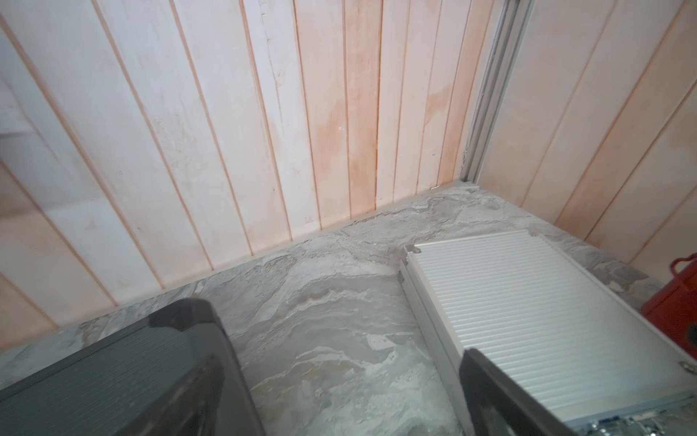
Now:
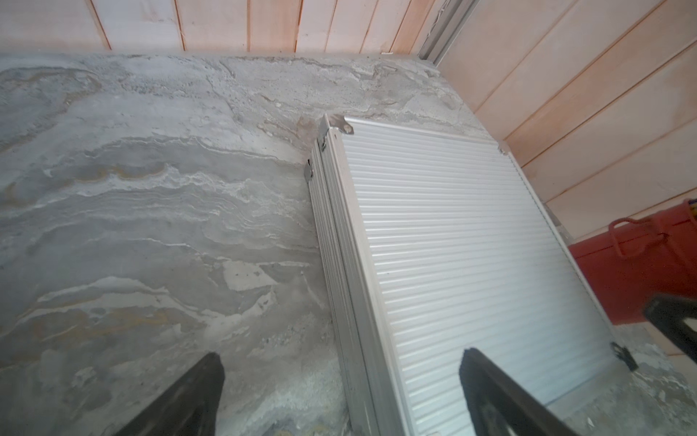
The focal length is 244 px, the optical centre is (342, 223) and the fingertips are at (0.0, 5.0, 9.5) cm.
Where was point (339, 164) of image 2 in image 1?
[419, 272]
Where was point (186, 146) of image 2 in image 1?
[335, 278]
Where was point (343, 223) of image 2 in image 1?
[430, 307]
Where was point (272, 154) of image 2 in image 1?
[377, 272]
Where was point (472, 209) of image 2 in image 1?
[519, 281]
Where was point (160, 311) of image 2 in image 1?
[342, 362]
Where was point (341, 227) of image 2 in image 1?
[429, 309]
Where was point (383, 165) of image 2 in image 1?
[443, 265]
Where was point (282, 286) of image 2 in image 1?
[400, 347]
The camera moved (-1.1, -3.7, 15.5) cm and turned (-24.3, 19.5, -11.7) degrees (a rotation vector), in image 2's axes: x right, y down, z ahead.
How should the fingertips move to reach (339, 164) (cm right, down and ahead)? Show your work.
In image 1: (419, 272)
Lens distortion: small
Without the rotation = (419, 272) rotated by (24.3, -19.5, 11.7) degrees = (332, 172)
Disparity in y = 172 - 164 = 8 px, too small to triangulate
Depth ≈ 15.8 cm
Right of the camera ≈ -0.2 cm
Down from the camera ≈ -3.6 cm
Offset = (right, down, depth) - fingertips = (-0.2, -3.6, 15.8) - (0.0, 5.0, 9.5) = (-0.2, -8.6, 6.3) cm
Is that point where the fingertips would close? no
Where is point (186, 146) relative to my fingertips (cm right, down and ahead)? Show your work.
In image 1: (335, 278)
Lens distortion: small
Without the rotation = (335, 278) rotated by (24.3, -19.5, 11.7) degrees = (246, 161)
Disparity in x = 246 - 186 = 60 px
Pixels from centre = 246 - 342 = -96 px
Depth = (focal length * move right - pixels from centre * move ahead) / disparity = (244 * (-1.1) - (-96) * 15.5) / 60 = (-268.4 - (-1488)) / 60 = 1219.6 / 60 = 20.3 cm
Right of the camera ≈ -13.0 cm
Down from the camera ≈ -6.0 cm
Offset = (right, down, depth) - fingertips = (-13.0, -6.0, 20.3) - (0.0, 5.0, 9.5) = (-13.0, -11.0, 10.8) cm
Is that point where the fingertips would close? no
